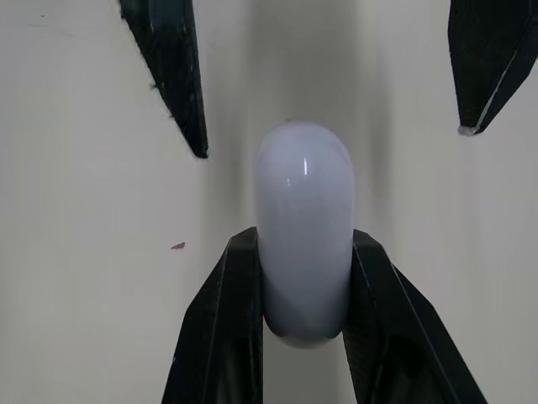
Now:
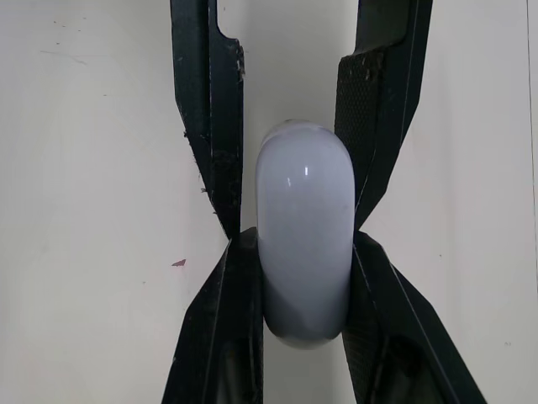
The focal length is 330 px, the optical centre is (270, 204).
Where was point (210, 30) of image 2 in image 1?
moved
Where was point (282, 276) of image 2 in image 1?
on the gripper
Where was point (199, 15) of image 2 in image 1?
moved
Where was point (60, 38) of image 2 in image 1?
[61, 19]
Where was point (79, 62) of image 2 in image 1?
[80, 44]
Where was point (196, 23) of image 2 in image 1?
moved
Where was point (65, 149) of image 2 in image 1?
[68, 133]
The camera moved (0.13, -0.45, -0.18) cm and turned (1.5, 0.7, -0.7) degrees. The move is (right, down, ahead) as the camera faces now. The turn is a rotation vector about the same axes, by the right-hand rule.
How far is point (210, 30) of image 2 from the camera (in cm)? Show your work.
Match in image 1: it moved, so can't triangulate
Depth by eye ≈ 6.9 cm
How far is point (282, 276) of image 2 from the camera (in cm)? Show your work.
Match in image 1: it moves with the camera, so can't triangulate
Depth by eye ≈ 6.7 cm
